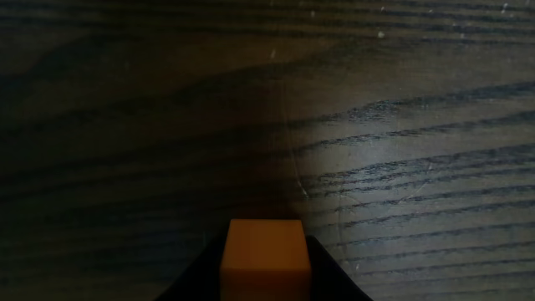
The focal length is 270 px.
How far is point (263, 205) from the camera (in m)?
0.096
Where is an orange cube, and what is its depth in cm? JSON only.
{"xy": [264, 272], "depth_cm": 7.3}
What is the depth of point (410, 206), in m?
0.097
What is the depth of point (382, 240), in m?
0.101
